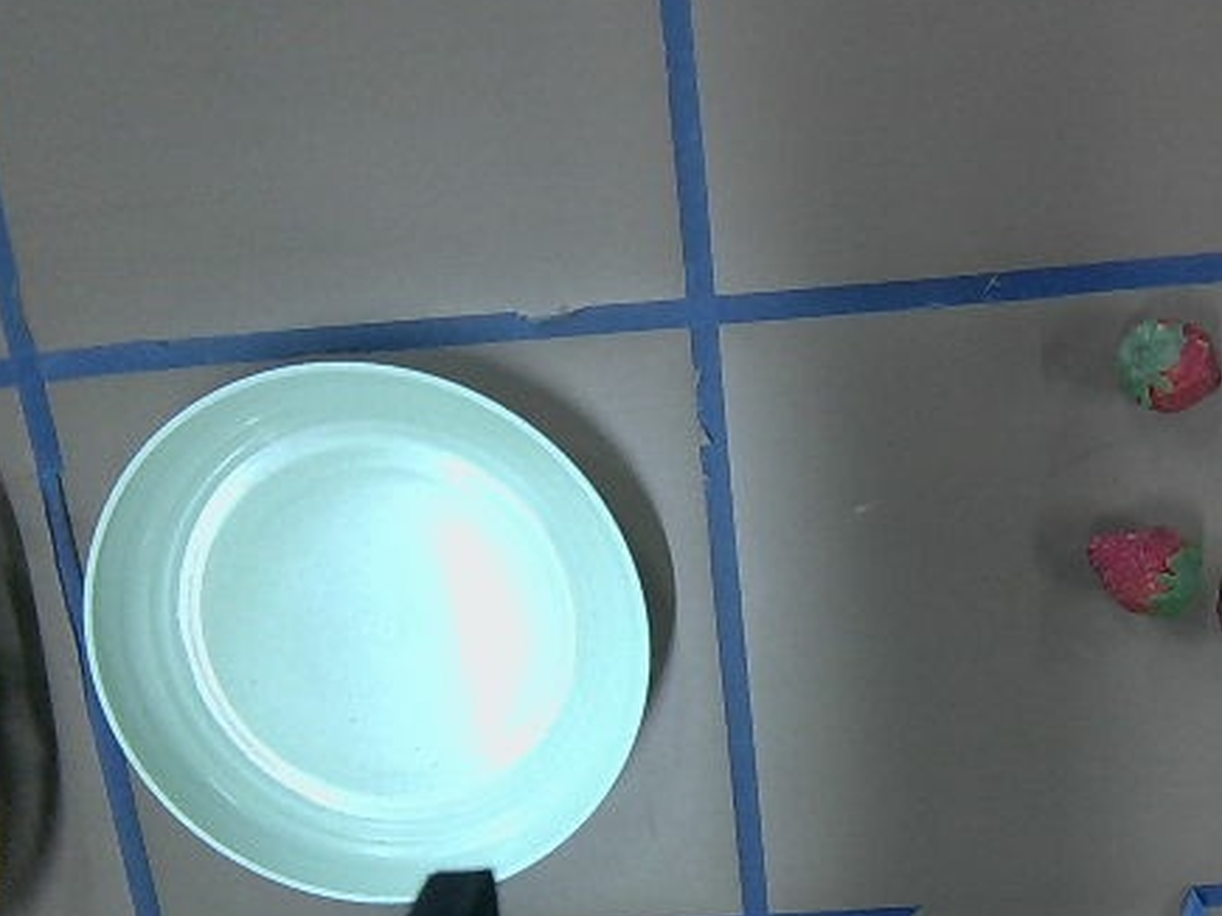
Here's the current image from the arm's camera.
(1) Could a parallel gripper set to 10 centimeters close around the plate @ 366,630?
Solution: No.
(2) Planning a pinch grasp on the strawberry @ 1147,568: how wide is it? In cm, please. A rough figure will do. Reply in plain English.
Solution: The strawberry @ 1147,568 measures 4 centimeters across.
(3) Let me know the depth of the plate @ 366,630. In cm, please. A rough figure will do. Reply in plain English.
Solution: From where the picture was taken, the plate @ 366,630 is about 47 centimeters away.
